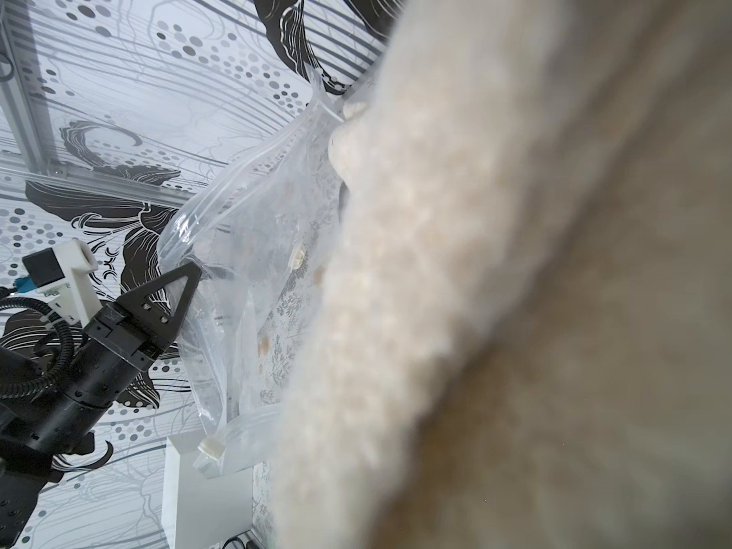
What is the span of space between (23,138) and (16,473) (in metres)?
0.556

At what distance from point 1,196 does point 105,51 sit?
0.462 meters

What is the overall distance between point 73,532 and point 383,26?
105.3 centimetres

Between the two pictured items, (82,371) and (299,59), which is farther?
(299,59)

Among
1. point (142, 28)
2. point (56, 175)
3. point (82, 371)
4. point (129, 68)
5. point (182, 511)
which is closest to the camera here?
point (82, 371)

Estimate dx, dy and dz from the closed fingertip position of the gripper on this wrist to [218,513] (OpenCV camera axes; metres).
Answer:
(-0.290, 0.392, 0.495)

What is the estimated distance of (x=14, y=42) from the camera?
383 mm

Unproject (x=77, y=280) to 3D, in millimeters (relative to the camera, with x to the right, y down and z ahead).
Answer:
(-285, 6, 283)

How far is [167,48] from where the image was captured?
417 millimetres

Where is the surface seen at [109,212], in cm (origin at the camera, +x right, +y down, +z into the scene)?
(-63.2, -14.3, 71.1)

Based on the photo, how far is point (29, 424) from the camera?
257mm

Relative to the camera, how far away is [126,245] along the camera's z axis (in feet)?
2.378

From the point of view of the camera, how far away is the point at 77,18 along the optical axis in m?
0.367

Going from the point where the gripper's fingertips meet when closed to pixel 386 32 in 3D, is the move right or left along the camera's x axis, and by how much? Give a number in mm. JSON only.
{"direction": "right", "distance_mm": 33}

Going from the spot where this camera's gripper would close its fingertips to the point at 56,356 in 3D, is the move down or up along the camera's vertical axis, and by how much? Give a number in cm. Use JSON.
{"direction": "down", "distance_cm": 2.2}

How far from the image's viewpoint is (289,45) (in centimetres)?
43.1

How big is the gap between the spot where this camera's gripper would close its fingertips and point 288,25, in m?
0.485

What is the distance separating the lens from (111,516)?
2.114ft

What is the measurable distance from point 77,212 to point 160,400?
46.4 cm

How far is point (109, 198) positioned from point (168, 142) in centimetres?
26.3

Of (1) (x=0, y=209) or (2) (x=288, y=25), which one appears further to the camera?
(1) (x=0, y=209)

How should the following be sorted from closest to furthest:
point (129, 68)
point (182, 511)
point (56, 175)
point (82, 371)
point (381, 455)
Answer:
point (381, 455) → point (82, 371) → point (129, 68) → point (182, 511) → point (56, 175)

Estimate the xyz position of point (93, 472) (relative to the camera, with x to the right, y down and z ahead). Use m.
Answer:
(-0.603, 0.407, 0.633)

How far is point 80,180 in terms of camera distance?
661 mm

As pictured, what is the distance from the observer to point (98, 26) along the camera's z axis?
378 millimetres

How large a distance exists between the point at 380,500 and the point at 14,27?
64.6 cm

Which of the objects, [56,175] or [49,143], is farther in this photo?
[56,175]
